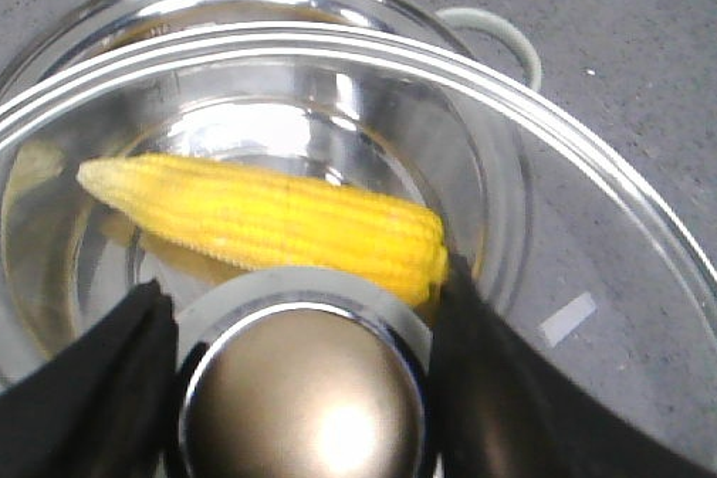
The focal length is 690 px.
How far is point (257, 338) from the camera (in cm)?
11.0
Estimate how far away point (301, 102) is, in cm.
34.1
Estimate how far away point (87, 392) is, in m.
0.082
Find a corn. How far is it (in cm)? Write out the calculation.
Location: (253, 217)
Opposite edges: (78, 179), (445, 260)
Size in pixels = √((445 − 78)² + (260 − 179)²) = 376 px
True size ≈ 14.9 cm
Distance from the camera = focal length × true size / size in pixels = 690 × 14.9 / 376 = 27.3 cm
